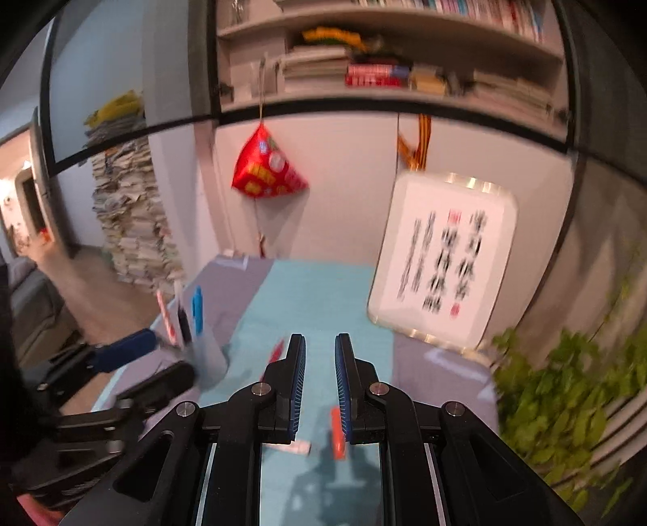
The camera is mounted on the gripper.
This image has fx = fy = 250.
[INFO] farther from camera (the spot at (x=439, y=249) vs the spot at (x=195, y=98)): the spot at (x=195, y=98)
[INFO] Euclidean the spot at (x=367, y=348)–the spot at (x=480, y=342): 17.6cm
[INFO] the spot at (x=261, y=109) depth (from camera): 53.0cm
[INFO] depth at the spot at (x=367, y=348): 35.0cm
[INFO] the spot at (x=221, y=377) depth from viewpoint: 31.1cm
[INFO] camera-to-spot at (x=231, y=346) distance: 36.1cm
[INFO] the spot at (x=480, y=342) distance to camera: 31.0cm
